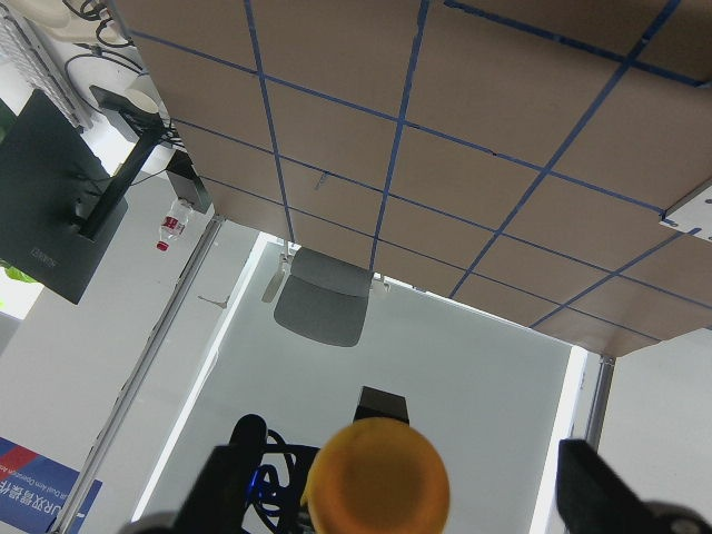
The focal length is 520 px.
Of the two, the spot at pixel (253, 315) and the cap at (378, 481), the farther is the spot at pixel (253, 315).
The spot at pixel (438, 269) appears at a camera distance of four feet.
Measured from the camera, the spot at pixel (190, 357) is eight feet away.
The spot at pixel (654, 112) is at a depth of two feet.
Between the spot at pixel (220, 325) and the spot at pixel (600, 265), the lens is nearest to the spot at pixel (600, 265).
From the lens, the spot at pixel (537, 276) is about four feet away.
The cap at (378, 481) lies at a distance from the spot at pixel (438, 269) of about four feet.
